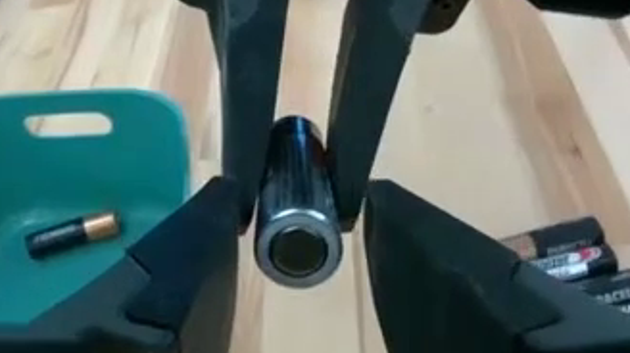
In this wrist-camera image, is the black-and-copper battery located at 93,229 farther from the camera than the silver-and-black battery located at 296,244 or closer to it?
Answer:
farther
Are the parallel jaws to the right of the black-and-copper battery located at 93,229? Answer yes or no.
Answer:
yes
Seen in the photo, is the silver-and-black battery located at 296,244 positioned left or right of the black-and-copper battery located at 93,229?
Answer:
right
